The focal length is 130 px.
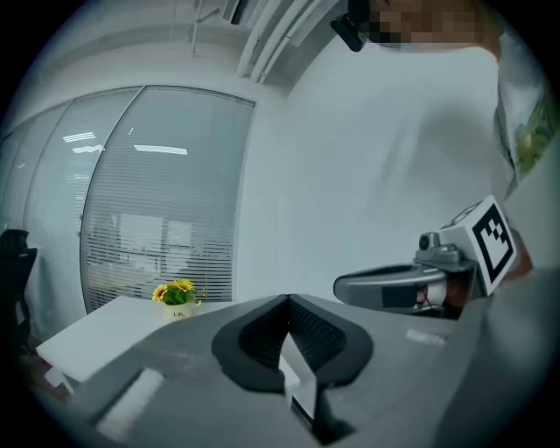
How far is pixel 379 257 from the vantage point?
366mm

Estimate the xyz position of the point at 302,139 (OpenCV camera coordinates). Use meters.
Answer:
(0.130, -0.548, 0.757)

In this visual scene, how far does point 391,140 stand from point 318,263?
570 millimetres

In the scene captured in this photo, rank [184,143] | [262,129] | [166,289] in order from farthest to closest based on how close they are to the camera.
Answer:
[262,129]
[184,143]
[166,289]

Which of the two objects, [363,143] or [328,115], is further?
[328,115]

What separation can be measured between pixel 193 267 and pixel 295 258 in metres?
0.594

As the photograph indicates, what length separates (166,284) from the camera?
1.403 ft

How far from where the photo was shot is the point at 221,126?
81.4 cm

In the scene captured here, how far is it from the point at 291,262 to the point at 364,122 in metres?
0.785

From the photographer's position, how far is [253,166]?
2.812ft

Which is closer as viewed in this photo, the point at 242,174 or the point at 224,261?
the point at 224,261

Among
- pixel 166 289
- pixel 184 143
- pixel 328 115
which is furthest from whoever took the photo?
pixel 184 143

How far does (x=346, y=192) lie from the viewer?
1.608 ft

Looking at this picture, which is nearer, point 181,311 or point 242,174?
point 181,311

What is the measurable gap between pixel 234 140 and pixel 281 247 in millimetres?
847

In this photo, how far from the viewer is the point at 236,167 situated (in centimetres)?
84.3

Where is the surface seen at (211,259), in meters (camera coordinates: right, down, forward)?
(-0.422, 0.208, 0.720)

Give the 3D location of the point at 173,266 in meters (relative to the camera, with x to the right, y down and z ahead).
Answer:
(-0.622, 0.240, 0.615)

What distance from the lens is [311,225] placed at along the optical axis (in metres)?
0.640

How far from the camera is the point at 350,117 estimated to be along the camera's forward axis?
470 millimetres

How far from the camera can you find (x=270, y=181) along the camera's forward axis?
90.4 centimetres

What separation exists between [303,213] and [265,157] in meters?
0.529

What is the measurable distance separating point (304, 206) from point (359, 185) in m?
0.314
